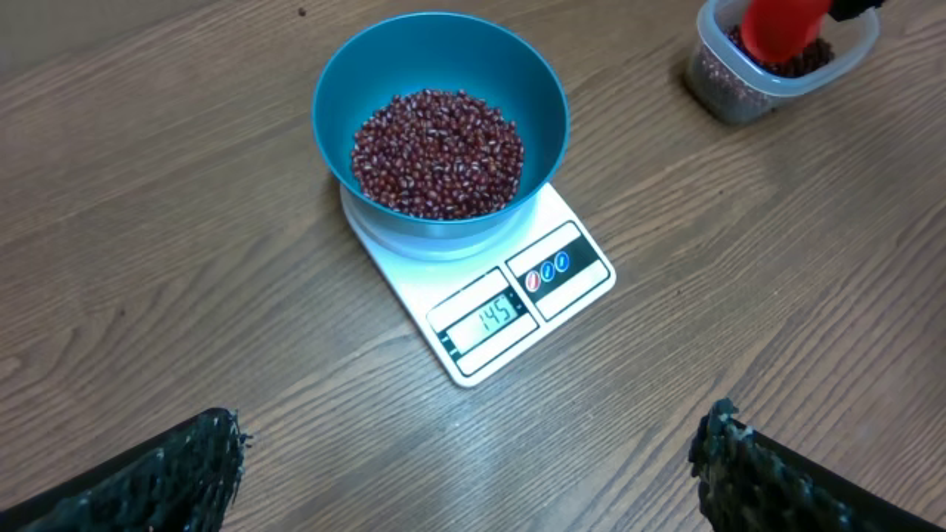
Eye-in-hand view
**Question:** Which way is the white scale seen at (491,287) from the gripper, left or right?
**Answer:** right

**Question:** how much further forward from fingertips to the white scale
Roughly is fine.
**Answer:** around 24 cm

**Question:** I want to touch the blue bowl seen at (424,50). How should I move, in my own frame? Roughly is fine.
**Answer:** 4 cm to the left, then 6 cm up, then 32 cm forward

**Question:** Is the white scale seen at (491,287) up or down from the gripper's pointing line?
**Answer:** down

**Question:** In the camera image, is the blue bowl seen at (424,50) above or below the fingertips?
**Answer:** above

